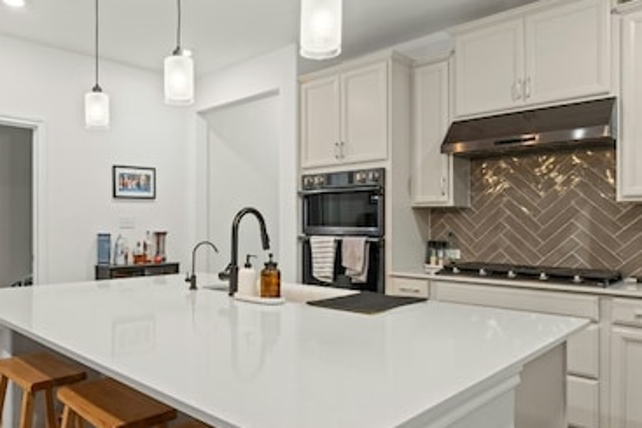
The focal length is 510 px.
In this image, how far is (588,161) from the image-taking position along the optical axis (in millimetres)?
3493

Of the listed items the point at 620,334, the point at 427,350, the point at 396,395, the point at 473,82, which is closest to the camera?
the point at 396,395

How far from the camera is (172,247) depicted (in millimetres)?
4924

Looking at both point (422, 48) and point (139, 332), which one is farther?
point (422, 48)

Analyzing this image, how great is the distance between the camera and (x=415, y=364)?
1178 millimetres

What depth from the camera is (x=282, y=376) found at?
3.39 feet

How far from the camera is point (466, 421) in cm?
113

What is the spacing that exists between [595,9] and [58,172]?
12.6 feet

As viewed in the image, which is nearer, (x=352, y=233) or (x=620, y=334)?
(x=620, y=334)

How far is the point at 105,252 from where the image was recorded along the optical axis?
4279 mm

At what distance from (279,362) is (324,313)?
671 mm

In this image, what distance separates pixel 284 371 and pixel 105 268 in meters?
3.53

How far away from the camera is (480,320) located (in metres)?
1.75

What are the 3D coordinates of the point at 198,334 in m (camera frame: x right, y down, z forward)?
(-0.35, 0.34, 1.39)

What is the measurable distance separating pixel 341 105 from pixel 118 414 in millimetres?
3063

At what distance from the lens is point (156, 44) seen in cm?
411

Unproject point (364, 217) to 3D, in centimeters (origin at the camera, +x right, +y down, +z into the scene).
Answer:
(29, 3, 381)

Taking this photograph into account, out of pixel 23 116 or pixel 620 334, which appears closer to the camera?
pixel 620 334

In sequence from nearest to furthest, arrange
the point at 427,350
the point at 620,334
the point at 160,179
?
1. the point at 427,350
2. the point at 620,334
3. the point at 160,179

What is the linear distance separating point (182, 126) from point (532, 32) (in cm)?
316

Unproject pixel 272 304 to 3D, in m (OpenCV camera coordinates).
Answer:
(-0.19, 0.35, 1.93)

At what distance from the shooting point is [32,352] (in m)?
2.20

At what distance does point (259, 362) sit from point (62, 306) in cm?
104
